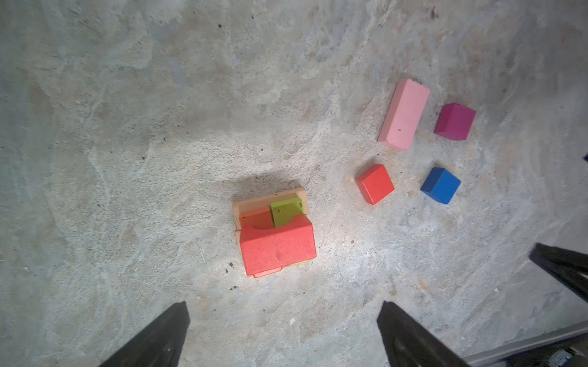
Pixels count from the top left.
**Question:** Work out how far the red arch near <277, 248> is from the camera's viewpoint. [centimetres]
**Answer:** 16.7

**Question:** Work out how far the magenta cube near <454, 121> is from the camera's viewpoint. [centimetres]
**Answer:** 22.2

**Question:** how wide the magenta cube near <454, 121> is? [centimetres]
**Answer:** 3.4

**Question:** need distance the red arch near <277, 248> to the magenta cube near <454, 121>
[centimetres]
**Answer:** 22.7

